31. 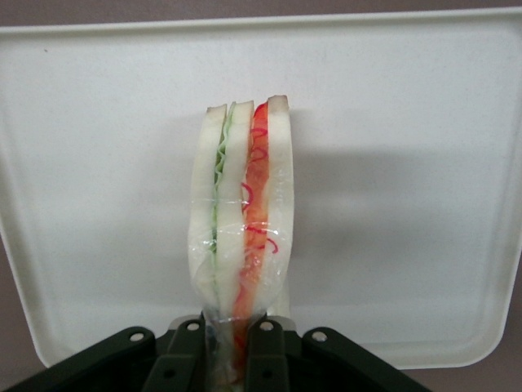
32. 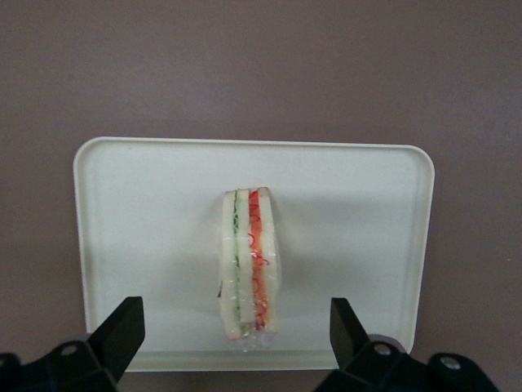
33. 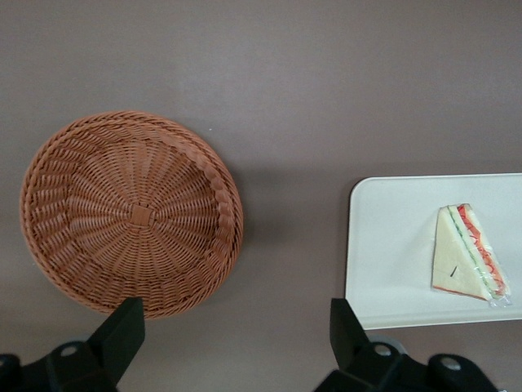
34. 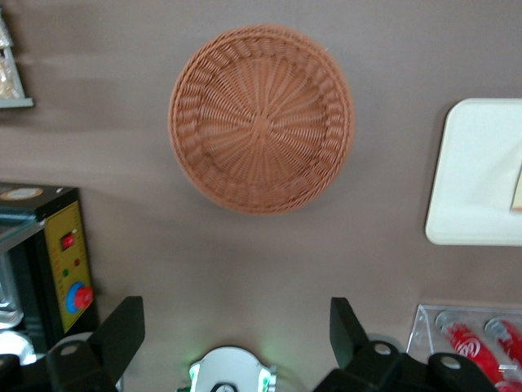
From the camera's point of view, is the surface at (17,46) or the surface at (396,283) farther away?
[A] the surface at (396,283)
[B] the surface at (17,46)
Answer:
A
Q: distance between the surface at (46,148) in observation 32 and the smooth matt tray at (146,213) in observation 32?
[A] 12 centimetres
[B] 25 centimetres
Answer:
A
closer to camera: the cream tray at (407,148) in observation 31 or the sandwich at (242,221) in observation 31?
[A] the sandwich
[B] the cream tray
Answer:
A
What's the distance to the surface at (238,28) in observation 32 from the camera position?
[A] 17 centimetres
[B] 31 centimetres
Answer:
B
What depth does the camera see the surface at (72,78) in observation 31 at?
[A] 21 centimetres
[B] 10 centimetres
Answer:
A
